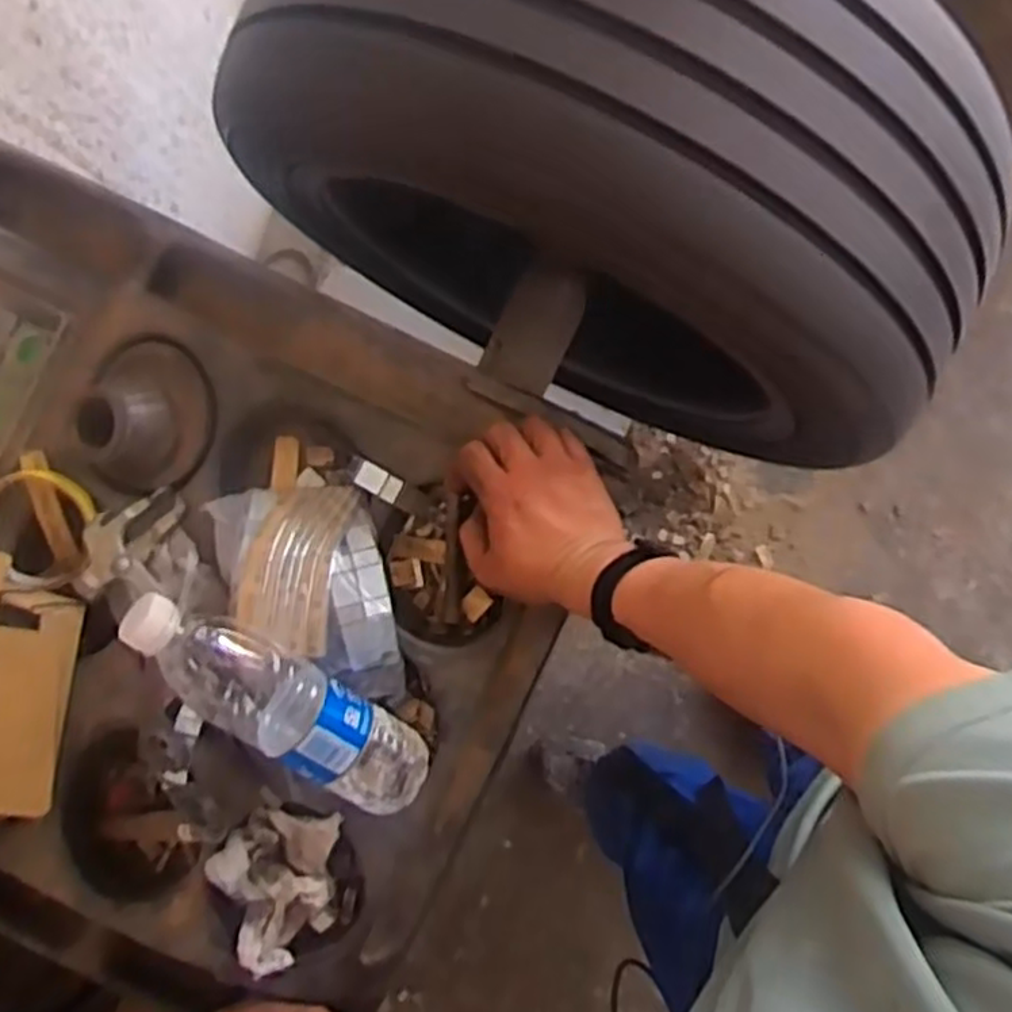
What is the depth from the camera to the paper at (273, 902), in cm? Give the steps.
Edge pixels: (261, 807), (261, 978)
Physical size across the view: about 12.0 cm
Size in the image = 978 - 807 = 171 px
Focal length: about 890 px
Depth = focal length * physical size / size in the image = 890 * 12.0 / 171 = 62.5 cm
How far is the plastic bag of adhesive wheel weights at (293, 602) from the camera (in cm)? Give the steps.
Edge pixels: (309, 471), (366, 698)
Physical size across the view: about 16.4 cm
Size in the image = sqrt((366 - 309)^2 + (698 - 471)^2) = 234 px
Depth = focal length * physical size / size in the image = 890 * 16.4 / 234 = 62.4 cm
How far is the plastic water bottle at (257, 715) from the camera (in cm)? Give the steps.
Edge pixels: (123, 618), (423, 784)
Physical size across the view: about 22.3 cm
Size in the image = sqrt((423 - 123)^2 + (784 - 618)^2) = 343 px
Depth = focal length * physical size / size in the image = 890 * 22.3 / 343 = 57.9 cm
